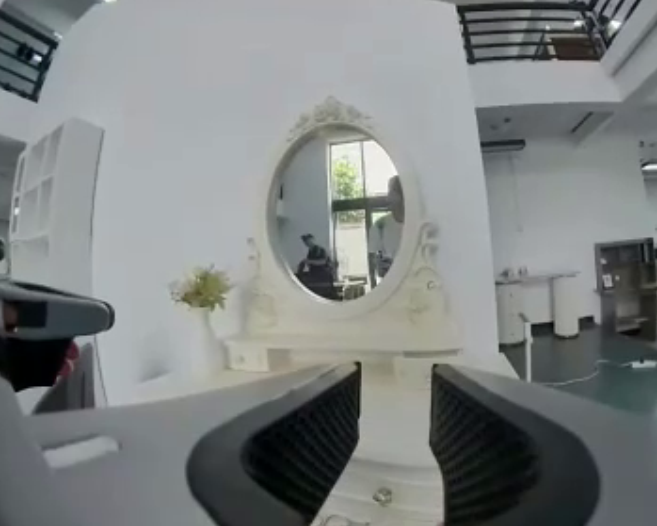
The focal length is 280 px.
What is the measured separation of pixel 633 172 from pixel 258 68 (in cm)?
446.6

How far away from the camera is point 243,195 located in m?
1.002

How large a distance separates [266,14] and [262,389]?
4.838 ft

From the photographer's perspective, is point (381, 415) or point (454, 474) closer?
point (454, 474)

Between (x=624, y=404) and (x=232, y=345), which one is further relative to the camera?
(x=624, y=404)

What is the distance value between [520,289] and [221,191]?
3.267 metres

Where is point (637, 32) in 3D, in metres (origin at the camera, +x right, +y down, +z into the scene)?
(2.307, -1.785, 0.936)

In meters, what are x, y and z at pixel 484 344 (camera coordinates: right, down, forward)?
(0.455, 0.257, 0.761)

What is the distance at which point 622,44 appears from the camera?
1.148 metres

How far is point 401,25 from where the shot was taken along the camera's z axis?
31.98 inches

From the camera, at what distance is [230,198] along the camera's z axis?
102.3 centimetres

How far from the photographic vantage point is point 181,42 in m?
1.196

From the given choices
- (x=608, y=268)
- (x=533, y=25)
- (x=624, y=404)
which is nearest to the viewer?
(x=624, y=404)

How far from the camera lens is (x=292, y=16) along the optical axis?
3.156 ft

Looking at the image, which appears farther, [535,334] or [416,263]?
[535,334]

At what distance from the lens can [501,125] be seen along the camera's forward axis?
8.038ft

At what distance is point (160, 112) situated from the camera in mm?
1209

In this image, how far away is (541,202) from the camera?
111.55 inches

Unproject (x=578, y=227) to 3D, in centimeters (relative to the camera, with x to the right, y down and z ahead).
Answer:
(308.4, -37.9, 265.6)

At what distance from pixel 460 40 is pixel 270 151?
79.1cm

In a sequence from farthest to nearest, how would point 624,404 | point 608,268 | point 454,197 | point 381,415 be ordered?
point 608,268, point 624,404, point 454,197, point 381,415

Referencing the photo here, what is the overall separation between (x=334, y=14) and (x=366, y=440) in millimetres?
1362

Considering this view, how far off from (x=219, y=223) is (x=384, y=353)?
28.85 inches
